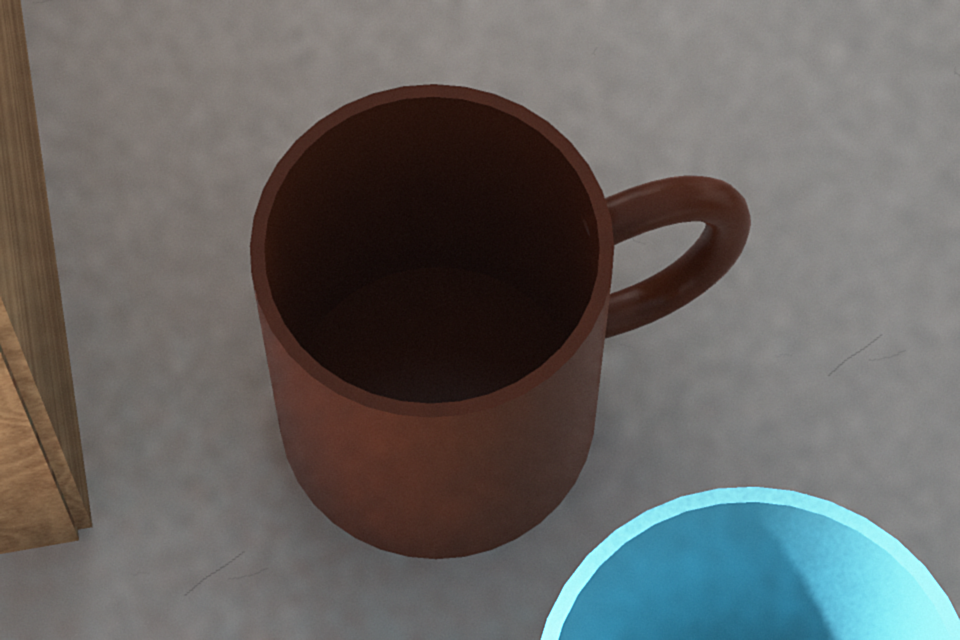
> Who is nearer to the camera, point (910,570) or the mug at (454,305)?
Point (910,570) is the nearer one.
> how far away is point (597,249) from the camera in this shot
58.2 centimeters or so.
> In this photo, does point (937,568) lie less than 40 centimeters from the point the shot was taken from? (yes/no)
no
> the camera and point (272,329) more than 40 centimeters apart? (yes/no)
yes
> Estimate how far from the lens point (1,114) is.
It's roughly 59.2 centimeters from the lens.
> is the camera less than 37 centimeters away from point (543,337)
(yes/no)
no
> If I'm looking through this camera, how far away is point (39,289)?
Looks like 61.4 centimeters.
> Between the mug at (454,305) and point (597,249), how far is it?
About 9.2 centimeters apart.
